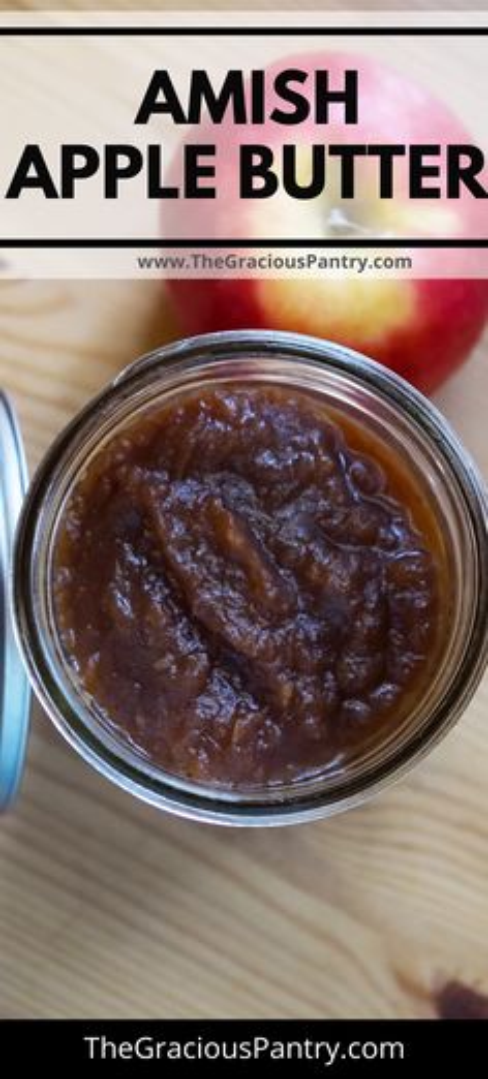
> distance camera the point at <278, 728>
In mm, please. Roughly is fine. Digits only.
336
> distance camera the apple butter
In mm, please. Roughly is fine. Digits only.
335
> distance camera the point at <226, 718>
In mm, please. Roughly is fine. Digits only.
336
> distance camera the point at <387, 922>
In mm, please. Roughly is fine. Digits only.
372
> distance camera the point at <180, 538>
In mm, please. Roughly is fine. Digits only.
336
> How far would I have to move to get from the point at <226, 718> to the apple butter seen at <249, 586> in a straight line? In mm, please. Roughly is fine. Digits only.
21
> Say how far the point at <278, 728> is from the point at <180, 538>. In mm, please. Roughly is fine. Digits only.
34
